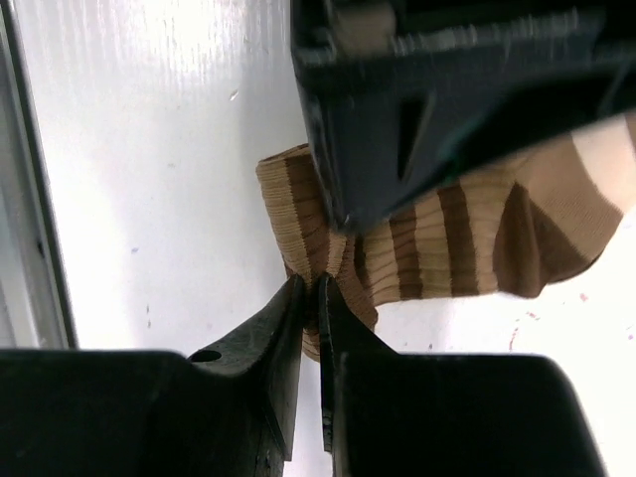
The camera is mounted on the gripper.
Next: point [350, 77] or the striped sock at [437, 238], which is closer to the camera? Point [350, 77]
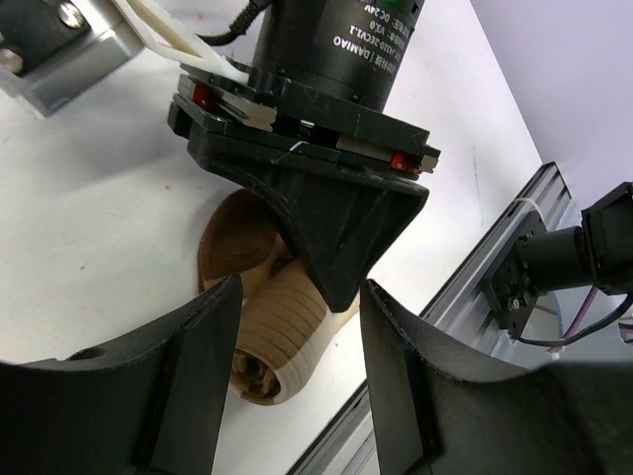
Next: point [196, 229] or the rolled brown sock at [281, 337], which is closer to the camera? The rolled brown sock at [281, 337]
